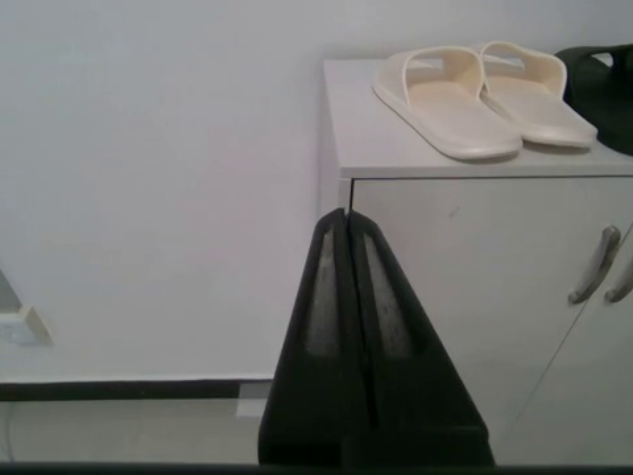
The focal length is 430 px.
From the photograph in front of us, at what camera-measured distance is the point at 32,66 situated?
0.54 meters

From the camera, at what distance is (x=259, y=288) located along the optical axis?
0.79 meters

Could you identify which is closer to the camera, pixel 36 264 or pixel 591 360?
pixel 591 360

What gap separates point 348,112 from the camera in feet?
1.35

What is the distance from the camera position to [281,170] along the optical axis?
25.60 inches

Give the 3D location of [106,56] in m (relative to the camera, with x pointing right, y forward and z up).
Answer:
(-0.269, 0.541, 0.231)

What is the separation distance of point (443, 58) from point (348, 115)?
4.49 inches

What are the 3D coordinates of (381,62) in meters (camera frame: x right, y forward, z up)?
(0.082, 0.545, 0.221)

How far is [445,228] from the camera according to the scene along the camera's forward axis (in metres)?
0.37

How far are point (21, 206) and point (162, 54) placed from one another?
344 millimetres

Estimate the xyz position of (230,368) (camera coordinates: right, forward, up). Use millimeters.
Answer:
(-193, 941, -290)

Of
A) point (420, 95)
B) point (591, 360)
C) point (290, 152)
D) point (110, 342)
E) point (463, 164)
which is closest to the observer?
point (463, 164)

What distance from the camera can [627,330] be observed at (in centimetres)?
49.0

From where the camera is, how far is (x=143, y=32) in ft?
1.73

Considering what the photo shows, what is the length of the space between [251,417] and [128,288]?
0.41 metres

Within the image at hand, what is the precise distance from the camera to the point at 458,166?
337 millimetres

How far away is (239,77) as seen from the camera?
0.57 m

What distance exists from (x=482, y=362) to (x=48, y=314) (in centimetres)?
77.0

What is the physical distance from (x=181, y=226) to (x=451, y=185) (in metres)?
0.48

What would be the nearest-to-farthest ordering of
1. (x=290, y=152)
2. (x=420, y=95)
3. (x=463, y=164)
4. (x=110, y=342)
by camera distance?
(x=463, y=164), (x=420, y=95), (x=290, y=152), (x=110, y=342)

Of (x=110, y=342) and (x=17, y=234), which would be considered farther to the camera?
(x=110, y=342)

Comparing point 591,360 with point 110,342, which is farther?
point 110,342

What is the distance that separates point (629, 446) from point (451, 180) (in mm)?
654
